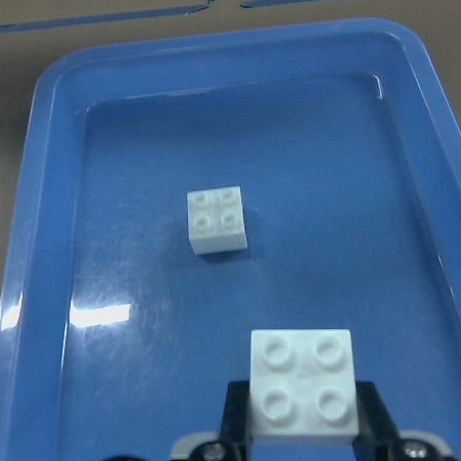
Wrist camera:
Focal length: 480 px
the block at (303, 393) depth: 14.3 cm
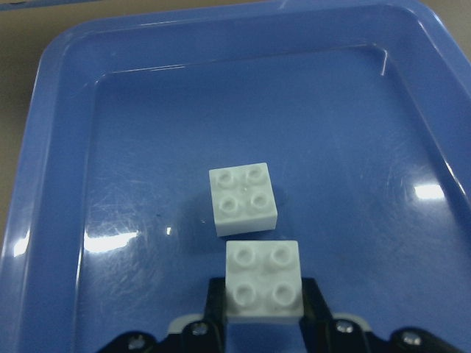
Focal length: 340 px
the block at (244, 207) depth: 17.3 cm
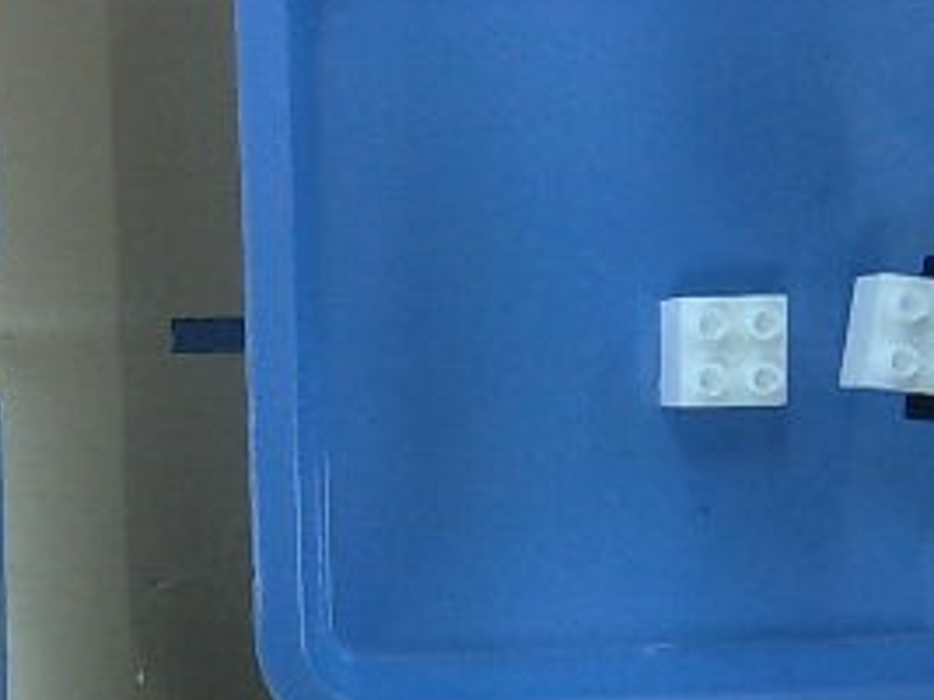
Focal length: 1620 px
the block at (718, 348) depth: 47.5 cm
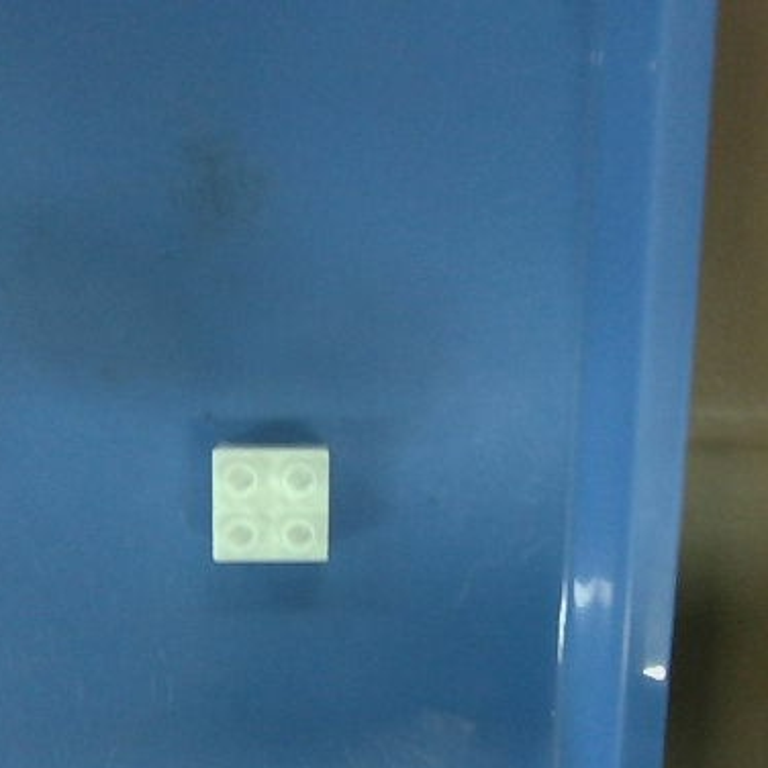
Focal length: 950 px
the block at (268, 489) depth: 26.1 cm
